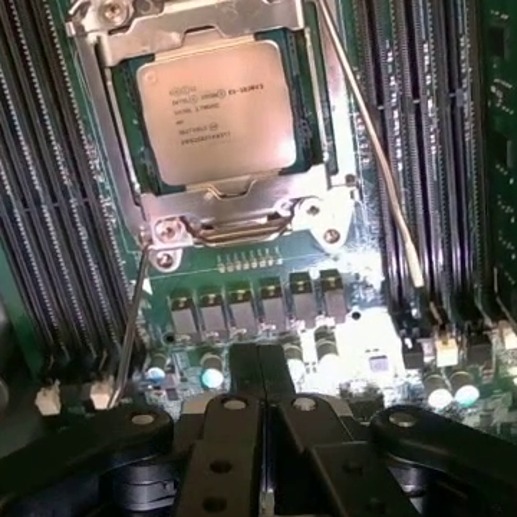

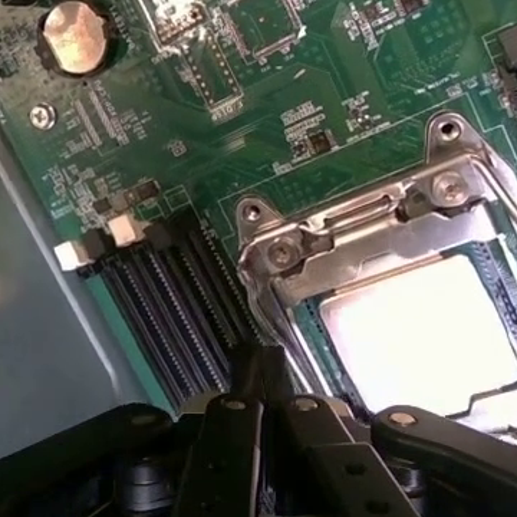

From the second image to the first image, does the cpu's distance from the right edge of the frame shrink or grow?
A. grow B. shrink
A.
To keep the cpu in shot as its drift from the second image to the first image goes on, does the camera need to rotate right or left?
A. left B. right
A.
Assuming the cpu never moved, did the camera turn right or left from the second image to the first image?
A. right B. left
A.
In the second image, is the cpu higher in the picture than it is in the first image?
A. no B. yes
A.
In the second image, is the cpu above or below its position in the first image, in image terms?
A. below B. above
A.
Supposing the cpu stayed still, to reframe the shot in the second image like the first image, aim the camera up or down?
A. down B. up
A.
